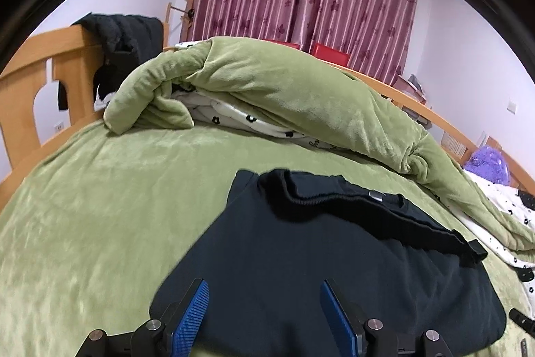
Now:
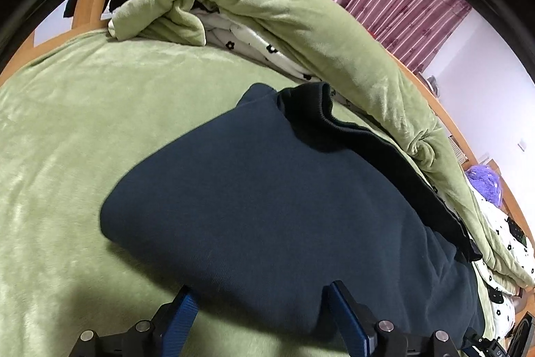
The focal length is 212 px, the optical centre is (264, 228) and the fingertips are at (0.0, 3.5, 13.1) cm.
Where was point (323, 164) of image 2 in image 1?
[303, 234]
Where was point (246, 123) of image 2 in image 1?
[234, 222]
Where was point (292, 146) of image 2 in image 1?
[274, 229]
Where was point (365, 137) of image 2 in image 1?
[332, 201]
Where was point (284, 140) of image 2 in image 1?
[266, 227]
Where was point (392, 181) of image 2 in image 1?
[366, 229]
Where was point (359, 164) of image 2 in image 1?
[334, 225]
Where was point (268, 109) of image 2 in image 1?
[251, 200]
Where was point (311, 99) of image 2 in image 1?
[279, 186]
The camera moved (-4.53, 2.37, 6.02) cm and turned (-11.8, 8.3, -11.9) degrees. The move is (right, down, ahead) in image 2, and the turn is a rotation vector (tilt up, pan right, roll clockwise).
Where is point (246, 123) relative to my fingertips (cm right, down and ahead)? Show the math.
In image 1: (234, 222)
Lens distortion: too large to triangulate
Estimated depth: about 15.7 cm
Right of the camera: about -1.5 cm
Down from the camera: about -8.6 cm
Offset = (right, down, depth) - fingertips = (-1.5, -8.6, 15.7) - (0.0, 3.5, 13.1) = (-1.5, -12.1, 2.6) cm
Would the fingertips close on that exact spot? no
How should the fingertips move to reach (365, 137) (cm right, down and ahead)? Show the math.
In image 1: (332, 201)
Lens distortion: too large to triangulate
Estimated depth: about 18.0 cm
Right of the camera: about 10.0 cm
Down from the camera: about -9.1 cm
Offset = (right, down, depth) - fingertips = (10.0, -9.1, 18.0) - (0.0, 3.5, 13.1) = (10.0, -12.6, 4.9) cm
Would the fingertips close on that exact spot? no
